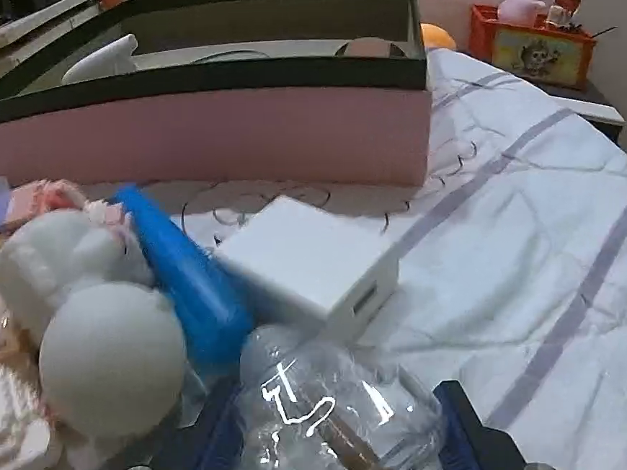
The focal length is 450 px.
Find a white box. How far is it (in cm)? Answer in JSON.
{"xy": [316, 269], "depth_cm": 13.1}
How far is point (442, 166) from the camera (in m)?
0.199
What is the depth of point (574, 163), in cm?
20.0
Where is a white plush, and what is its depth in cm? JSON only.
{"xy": [107, 349], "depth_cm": 9.8}
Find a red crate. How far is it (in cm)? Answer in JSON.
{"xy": [539, 45], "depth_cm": 94.6}
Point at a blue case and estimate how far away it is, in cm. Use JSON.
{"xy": [193, 276], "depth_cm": 12.1}
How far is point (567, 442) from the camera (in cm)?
10.6
